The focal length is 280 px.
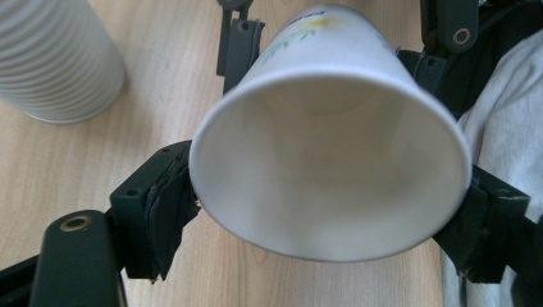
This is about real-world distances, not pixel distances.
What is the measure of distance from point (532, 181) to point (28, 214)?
30.3 cm

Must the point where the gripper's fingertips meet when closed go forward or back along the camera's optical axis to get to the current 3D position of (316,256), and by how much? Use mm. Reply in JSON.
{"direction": "back", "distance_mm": 24}

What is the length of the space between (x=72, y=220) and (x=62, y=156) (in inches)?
5.57

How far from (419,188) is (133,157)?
166mm

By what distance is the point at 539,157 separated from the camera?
17.0 cm

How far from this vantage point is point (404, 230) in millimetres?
81

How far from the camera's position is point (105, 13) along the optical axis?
8.05 inches

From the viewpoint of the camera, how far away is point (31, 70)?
129mm

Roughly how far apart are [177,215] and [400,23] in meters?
0.249

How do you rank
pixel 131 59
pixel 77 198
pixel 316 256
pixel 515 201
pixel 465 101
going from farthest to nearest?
pixel 465 101
pixel 131 59
pixel 77 198
pixel 316 256
pixel 515 201

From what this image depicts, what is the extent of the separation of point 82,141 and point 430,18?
0.198 m

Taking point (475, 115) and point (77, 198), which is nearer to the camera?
point (77, 198)

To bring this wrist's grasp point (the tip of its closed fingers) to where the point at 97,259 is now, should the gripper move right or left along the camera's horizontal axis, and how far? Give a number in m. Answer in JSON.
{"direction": "left", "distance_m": 0.044}

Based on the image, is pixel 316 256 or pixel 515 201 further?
pixel 316 256

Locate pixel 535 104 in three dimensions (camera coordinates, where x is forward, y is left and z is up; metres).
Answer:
(0.176, -0.170, 0.031)

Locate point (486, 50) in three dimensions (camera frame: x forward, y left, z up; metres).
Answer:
(0.235, -0.185, 0.088)

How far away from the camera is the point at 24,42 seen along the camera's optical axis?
116mm

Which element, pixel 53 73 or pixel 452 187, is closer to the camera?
pixel 452 187

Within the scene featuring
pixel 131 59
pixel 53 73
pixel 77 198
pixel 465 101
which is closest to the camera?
pixel 53 73

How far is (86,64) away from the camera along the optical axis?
0.495ft

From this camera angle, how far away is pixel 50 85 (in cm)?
14.3

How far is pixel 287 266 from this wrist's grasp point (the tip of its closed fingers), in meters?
0.089

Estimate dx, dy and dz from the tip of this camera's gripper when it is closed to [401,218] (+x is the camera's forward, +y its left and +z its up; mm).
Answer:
(-30, -29, -13)

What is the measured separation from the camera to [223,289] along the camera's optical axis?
0.166 m

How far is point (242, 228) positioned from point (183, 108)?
5.13 inches

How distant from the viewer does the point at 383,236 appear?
8.5 cm

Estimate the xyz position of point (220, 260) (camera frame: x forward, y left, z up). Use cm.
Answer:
(17.0, 3.0, -6.6)
